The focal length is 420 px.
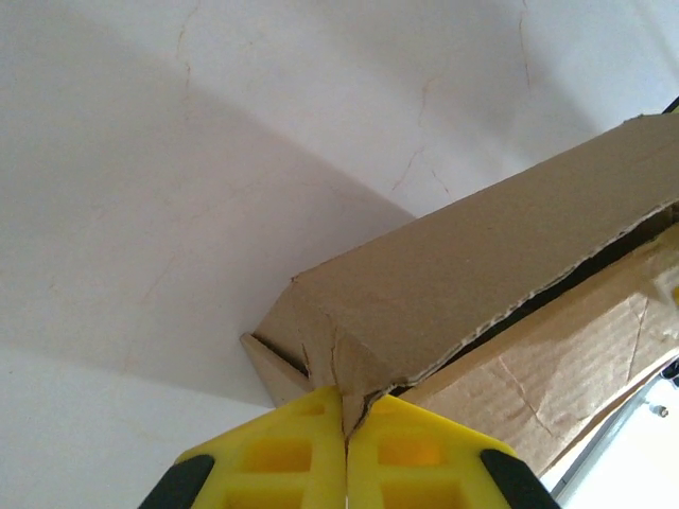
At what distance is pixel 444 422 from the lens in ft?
0.239

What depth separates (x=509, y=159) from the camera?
0.327m

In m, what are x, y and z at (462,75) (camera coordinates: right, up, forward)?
(0.094, 0.137, 0.318)

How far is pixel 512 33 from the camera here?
0.341 m

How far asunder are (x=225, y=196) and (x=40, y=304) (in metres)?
0.110

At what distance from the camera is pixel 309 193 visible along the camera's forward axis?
0.871ft

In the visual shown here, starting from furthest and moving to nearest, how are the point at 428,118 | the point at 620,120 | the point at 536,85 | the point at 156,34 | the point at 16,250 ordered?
the point at 620,120, the point at 536,85, the point at 428,118, the point at 156,34, the point at 16,250

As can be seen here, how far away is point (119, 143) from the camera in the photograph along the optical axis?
0.229 metres

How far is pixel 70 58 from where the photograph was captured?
8.85 inches

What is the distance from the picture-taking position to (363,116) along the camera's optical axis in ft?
0.934

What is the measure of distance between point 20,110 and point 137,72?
62 mm

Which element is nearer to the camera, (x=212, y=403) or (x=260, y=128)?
(x=212, y=403)

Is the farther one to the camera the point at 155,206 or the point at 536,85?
the point at 536,85

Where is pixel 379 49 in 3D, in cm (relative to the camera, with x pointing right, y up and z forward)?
(2.8, 14.5, 29.4)

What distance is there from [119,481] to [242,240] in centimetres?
14.3

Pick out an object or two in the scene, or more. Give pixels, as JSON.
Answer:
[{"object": "box", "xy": [477, 265]}]

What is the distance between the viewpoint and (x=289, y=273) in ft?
0.840

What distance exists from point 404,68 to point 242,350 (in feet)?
0.735
